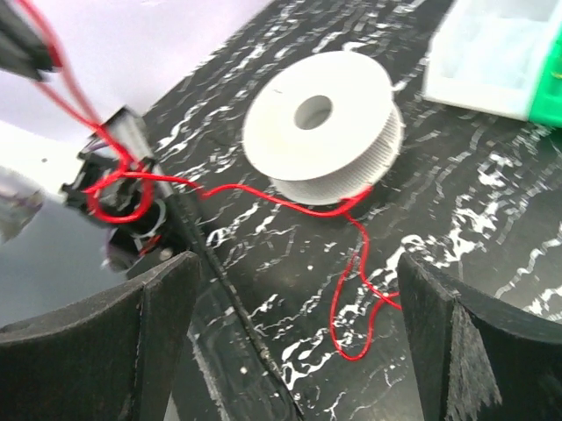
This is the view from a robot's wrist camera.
What's the distance to the white spool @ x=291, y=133 from the camera position (centimeters)?
47.5
Quick one: lateral offset from the jaws to the white spool (centimeters)? Positive means left.
1.9
